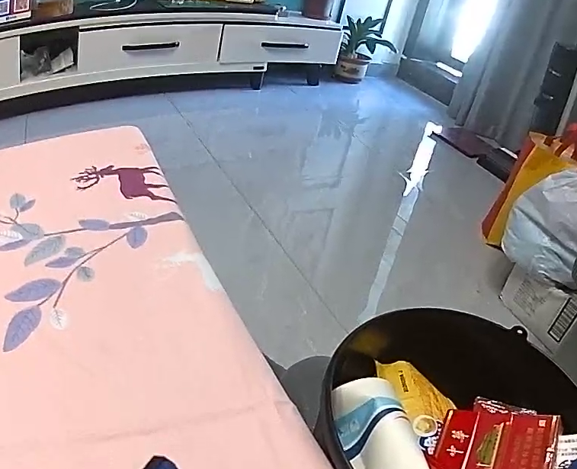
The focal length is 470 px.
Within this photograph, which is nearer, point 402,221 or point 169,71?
point 402,221

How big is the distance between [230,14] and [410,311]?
1.81 m

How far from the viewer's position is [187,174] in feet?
4.39

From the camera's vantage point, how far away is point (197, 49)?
1.83 meters

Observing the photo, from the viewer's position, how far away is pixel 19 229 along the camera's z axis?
1.257ft

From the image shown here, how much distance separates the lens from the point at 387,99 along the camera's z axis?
2297 mm

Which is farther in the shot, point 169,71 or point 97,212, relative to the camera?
point 169,71

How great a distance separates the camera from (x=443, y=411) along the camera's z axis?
321 mm

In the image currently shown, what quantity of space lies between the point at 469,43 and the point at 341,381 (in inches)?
108.01

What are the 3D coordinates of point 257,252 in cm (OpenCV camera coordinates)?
(-7.2, 3.9, 107.7)

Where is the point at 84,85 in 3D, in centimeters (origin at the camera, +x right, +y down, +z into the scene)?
(-83.1, -62.6, 171.0)

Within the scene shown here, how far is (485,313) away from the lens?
1.02m

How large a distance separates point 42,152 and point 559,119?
173.4 centimetres

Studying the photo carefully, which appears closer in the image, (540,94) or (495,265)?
(495,265)

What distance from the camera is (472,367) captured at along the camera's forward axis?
0.36 metres

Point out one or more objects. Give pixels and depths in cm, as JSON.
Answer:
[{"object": "white paper cup", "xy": [380, 440], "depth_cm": 26.3}, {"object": "black round trash bin", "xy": [351, 341], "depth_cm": 31.8}, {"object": "red cigarette carton", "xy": [500, 448], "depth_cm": 26.7}]

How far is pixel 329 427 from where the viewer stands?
0.25 m

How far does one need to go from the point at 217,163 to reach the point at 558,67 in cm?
126.0
